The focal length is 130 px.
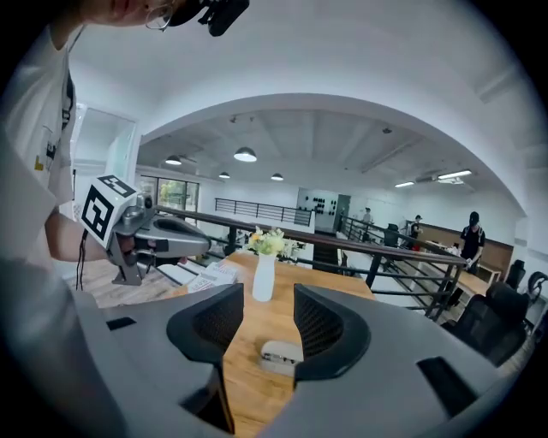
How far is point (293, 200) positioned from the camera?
6.056m

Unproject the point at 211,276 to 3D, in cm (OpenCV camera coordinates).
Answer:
(-31.1, 28.6, 59.2)

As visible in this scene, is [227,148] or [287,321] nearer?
[287,321]

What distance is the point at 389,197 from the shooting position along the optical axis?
454.1 centimetres

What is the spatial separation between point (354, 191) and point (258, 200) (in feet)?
14.899

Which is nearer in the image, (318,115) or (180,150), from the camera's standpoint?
(318,115)

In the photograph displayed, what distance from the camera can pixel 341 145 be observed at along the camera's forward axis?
3.685 metres

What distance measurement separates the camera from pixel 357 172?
496.0cm

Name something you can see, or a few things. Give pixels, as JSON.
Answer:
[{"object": "case", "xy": [280, 354]}]

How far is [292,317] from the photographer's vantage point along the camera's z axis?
1.515 ft

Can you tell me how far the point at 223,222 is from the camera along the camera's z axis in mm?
1147

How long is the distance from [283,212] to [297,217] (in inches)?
28.39

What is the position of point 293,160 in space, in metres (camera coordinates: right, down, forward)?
(0.936, -2.725, 5.567)

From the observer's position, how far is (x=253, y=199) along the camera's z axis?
653.5 cm

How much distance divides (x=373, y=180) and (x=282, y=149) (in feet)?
13.715

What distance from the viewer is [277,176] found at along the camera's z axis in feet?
17.722

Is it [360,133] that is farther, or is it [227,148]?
[227,148]

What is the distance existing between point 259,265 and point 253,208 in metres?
6.308
